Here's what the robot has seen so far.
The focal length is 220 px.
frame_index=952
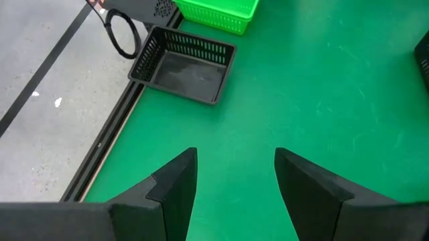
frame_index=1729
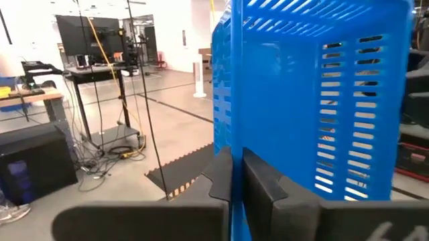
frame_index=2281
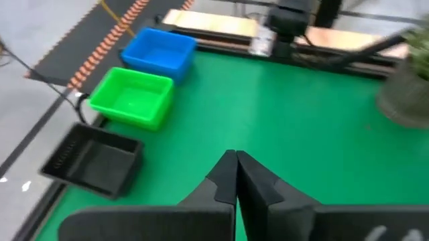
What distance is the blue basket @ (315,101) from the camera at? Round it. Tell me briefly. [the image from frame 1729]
0.22 metres from the camera.
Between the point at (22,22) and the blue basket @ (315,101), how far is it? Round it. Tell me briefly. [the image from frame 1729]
Just about 3.06 metres.
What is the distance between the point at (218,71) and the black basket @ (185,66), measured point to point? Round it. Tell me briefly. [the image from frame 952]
About 0.06 metres, straight-line.
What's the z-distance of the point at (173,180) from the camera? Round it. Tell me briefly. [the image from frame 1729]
Its depth is about 2.10 metres.
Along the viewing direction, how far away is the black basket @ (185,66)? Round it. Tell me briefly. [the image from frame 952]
0.41 metres or so.
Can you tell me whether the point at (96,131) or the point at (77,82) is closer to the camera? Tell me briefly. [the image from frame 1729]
Should be the point at (77,82).
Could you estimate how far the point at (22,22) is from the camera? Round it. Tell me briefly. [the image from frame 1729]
About 2.21 metres.
